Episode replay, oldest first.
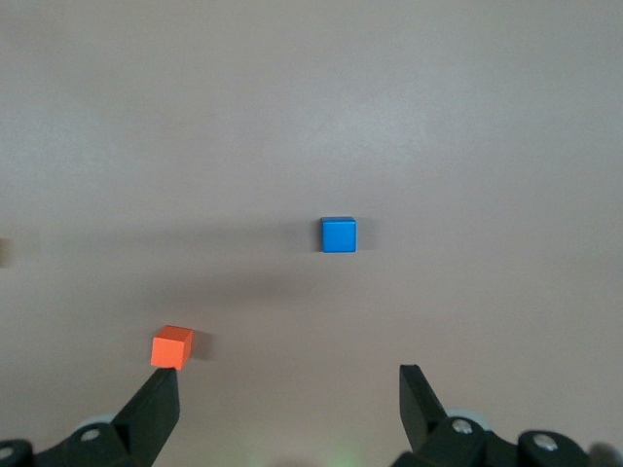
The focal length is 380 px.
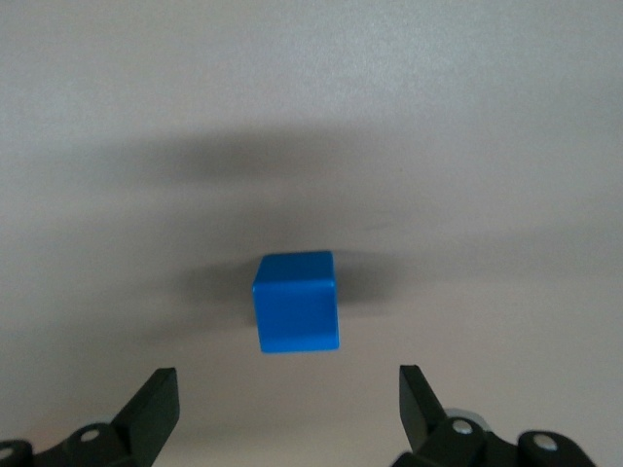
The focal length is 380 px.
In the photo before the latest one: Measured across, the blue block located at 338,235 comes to 5.3 cm.
